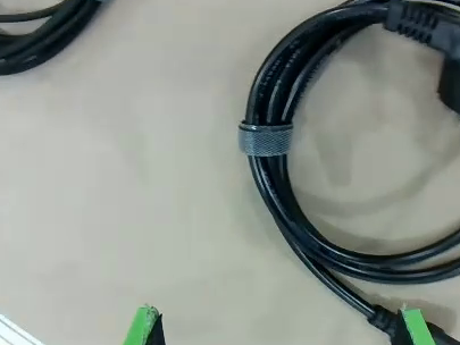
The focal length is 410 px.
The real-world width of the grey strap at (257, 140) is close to 0.012 m.
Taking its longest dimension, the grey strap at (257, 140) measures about 0.021 m.
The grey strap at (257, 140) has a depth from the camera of 0.162 m.
